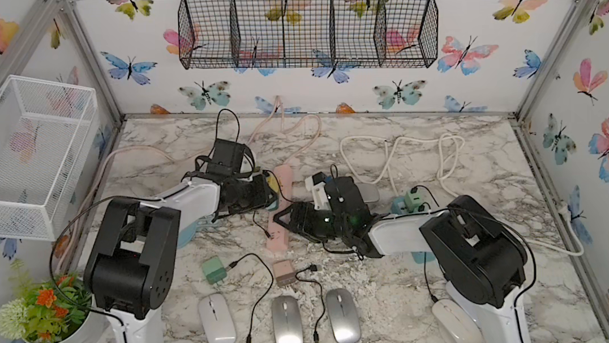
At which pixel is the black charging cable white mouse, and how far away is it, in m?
(249, 338), 0.845 m
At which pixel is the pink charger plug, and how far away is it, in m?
(284, 271), 0.912 m
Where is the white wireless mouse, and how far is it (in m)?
(217, 320), 0.846 m
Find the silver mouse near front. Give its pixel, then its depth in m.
(287, 317), 0.849 m
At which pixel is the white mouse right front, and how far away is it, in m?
(457, 325), 0.844 m
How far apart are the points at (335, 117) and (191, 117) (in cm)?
42.1
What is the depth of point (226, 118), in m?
1.242
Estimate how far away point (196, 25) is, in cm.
100.2
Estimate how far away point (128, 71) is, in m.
1.161
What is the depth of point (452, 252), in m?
0.562
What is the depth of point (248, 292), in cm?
90.7
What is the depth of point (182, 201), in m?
0.616
